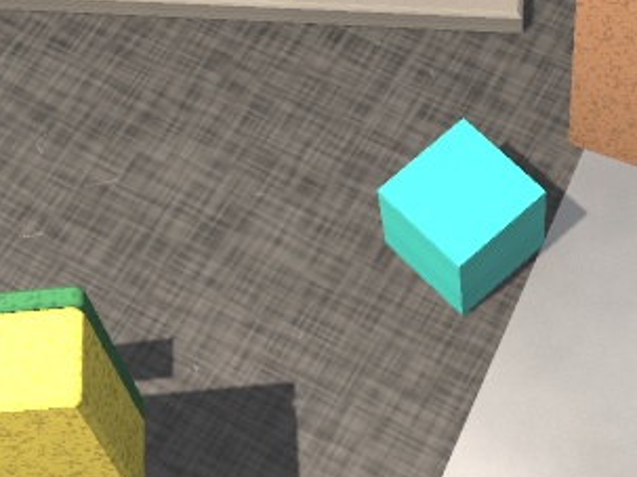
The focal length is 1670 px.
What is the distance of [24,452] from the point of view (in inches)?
18.72

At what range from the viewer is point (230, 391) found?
1.996ft

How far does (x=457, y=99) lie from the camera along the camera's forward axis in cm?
65.3

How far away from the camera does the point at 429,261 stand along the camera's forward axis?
59.7 centimetres

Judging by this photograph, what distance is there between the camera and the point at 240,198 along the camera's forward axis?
0.644m

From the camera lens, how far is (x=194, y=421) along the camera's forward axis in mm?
605

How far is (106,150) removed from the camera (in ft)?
2.164
